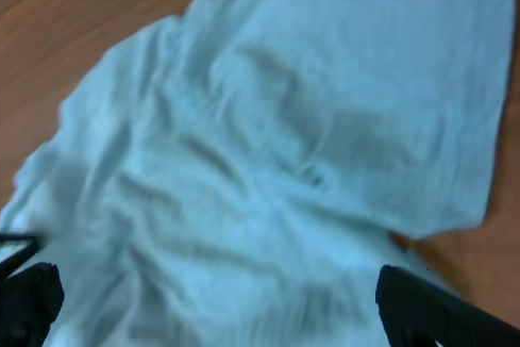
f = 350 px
Query: The cloth at 278,132 sideways from the fingers: how far?
a. left: 4 cm
b. right: 4 cm
Result: b. right: 4 cm
Query: How much more must the gripper move forward for its fingers to be level with the cloth at 278,132?
a. 15 cm
b. 8 cm
Result: a. 15 cm
